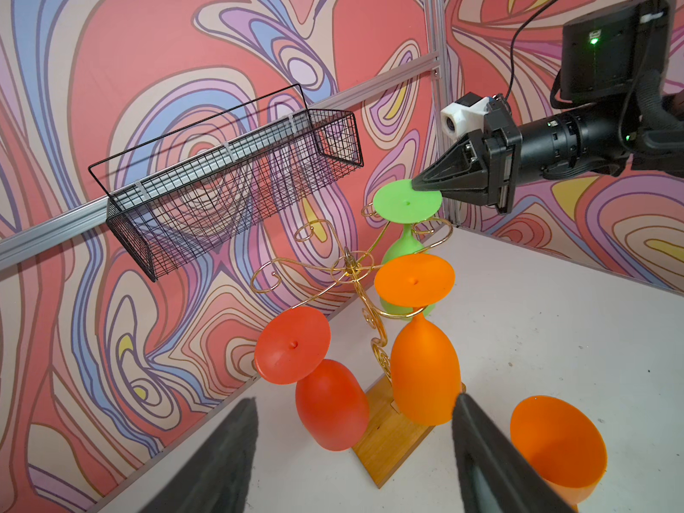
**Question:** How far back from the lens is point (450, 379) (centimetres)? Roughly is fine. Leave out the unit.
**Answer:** 32

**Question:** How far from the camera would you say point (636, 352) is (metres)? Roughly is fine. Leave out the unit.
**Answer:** 0.49

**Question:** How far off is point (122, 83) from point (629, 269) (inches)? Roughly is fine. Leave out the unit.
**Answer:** 41

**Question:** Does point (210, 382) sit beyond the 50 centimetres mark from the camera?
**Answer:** yes

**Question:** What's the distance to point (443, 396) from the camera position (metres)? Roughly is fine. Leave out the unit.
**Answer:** 0.32

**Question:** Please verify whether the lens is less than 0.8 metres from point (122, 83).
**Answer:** yes

